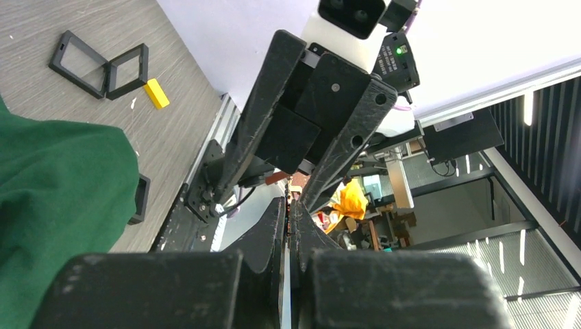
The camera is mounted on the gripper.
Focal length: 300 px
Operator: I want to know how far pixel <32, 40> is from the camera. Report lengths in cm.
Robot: 35.8 centimetres
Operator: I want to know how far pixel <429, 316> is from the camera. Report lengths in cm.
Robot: 2.9 centimetres
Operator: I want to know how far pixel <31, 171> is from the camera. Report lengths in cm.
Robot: 21.9 centimetres
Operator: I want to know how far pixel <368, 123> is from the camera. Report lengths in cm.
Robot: 20.2 centimetres
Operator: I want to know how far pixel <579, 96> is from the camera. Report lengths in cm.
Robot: 273.5 centimetres
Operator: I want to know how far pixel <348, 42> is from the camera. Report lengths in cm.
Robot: 21.3 centimetres
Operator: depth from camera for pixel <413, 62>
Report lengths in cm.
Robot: 26.7 centimetres
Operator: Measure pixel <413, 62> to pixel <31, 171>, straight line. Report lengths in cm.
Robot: 32.4 centimetres
